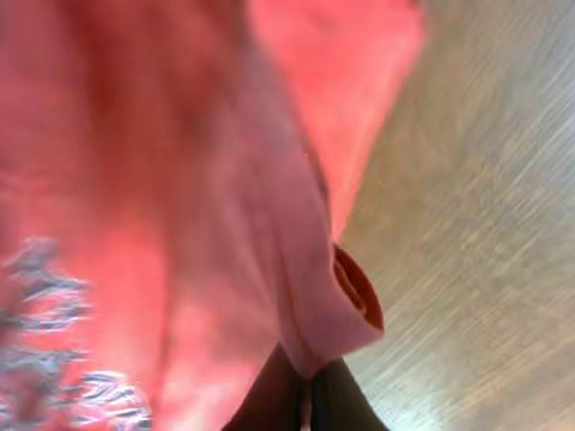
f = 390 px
Ranking point (x=574, y=26) and point (x=125, y=170) by depth, the farther comes out as point (x=125, y=170).
The camera is separated from the fabric near (x=164, y=180) by 204 mm.
In this image, the depth of point (x=339, y=388) is roughly 66 mm.
Looking through the camera, point (x=466, y=208) is about 152 mm away.
The distance between the lens and point (x=344, y=228) is 174 mm.
The 3D distance between point (x=60, y=86) and the fabric near (x=164, y=180) comes to 70 mm.
